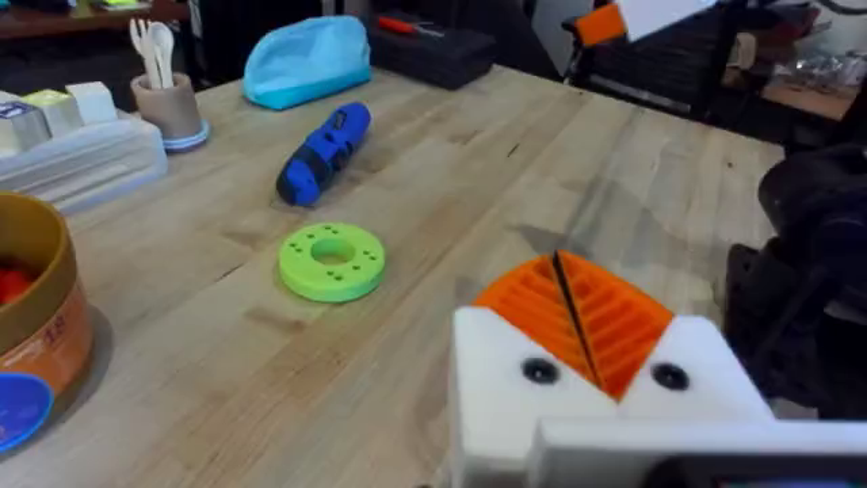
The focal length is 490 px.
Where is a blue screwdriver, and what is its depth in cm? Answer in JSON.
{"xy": [325, 149], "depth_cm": 52.5}
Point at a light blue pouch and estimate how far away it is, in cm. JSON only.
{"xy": [310, 61], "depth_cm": 69.5}
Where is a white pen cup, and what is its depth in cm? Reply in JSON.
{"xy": [171, 100], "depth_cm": 52.5}
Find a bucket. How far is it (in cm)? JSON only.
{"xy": [33, 319], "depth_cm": 24.6}
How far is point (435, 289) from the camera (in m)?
0.424
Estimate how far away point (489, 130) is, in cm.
70.9
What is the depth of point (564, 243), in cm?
50.5
